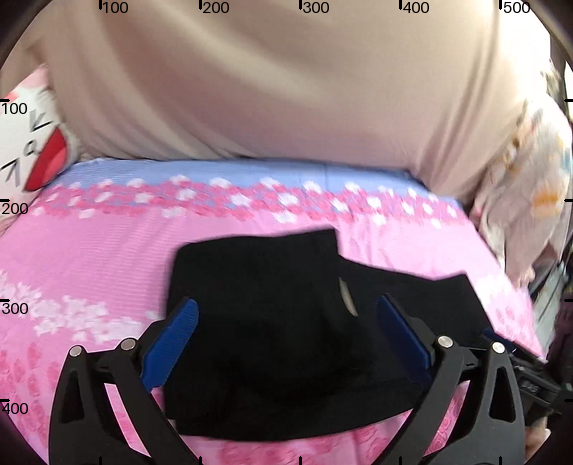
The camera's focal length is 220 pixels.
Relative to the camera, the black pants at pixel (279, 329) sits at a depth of 212 millimeters.
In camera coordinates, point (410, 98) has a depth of 339 millimeters.
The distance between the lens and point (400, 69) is 289 millimeters.
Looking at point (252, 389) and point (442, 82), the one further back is point (442, 82).
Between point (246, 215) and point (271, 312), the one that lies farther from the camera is point (246, 215).
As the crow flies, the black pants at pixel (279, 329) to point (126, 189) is 405 millimeters.
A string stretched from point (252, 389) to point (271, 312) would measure 86 millimeters.
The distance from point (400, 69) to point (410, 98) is 72 millimeters.
